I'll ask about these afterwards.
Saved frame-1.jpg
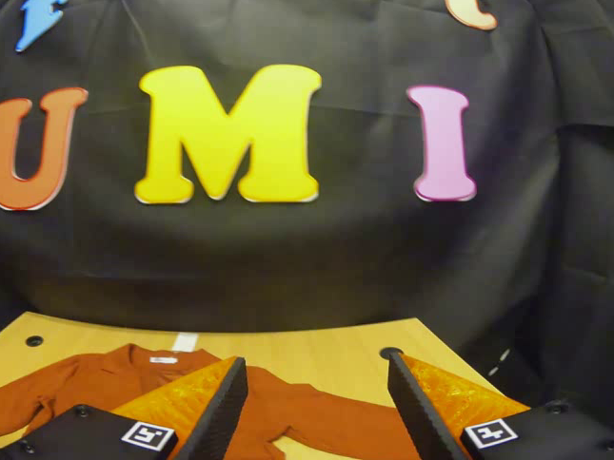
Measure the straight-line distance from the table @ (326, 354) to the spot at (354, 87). The table @ (326, 354) and the spot at (354, 87) sit about 66.7 cm from each other.
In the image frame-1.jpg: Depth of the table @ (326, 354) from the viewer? From the lens, the table @ (326, 354) is about 60.1 cm away.
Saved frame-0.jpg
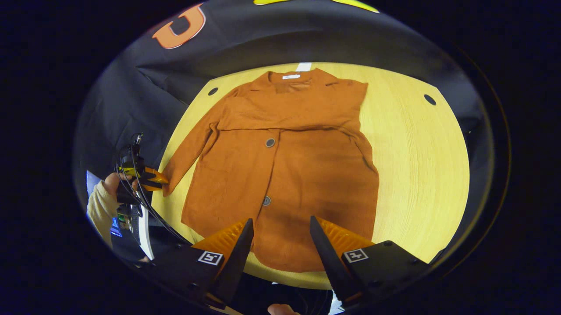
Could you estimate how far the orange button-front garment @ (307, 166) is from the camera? The depth of the orange button-front garment @ (307, 166) is 26.0 cm.
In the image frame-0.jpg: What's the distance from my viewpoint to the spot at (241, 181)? The estimated depth of the spot at (241, 181) from the camera is 27.9 cm.
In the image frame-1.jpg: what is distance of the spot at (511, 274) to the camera Seen from the camera, the spot at (511, 274) lies at a depth of 75.2 cm.
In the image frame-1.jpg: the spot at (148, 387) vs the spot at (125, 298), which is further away For the spot at (148, 387) versus the spot at (125, 298), the deeper object is the spot at (125, 298).
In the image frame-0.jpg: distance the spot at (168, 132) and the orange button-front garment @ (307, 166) The vector from the spot at (168, 132) to the orange button-front garment @ (307, 166) has a length of 100.3 cm.
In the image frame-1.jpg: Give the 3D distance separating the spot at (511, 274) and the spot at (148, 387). The distance of the spot at (511, 274) from the spot at (148, 387) is about 95.7 cm.
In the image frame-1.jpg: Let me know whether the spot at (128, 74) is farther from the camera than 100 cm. No
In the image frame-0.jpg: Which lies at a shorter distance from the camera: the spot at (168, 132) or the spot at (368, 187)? Comparing the spot at (168, 132) and the spot at (368, 187), the smaller distance from the camera belongs to the spot at (368, 187).
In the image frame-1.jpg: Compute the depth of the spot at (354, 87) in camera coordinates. The spot at (354, 87) sits 61.4 cm from the camera.
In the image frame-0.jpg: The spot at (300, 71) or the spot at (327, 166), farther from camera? Between the spot at (300, 71) and the spot at (327, 166), the more distant from the lens is the spot at (300, 71).
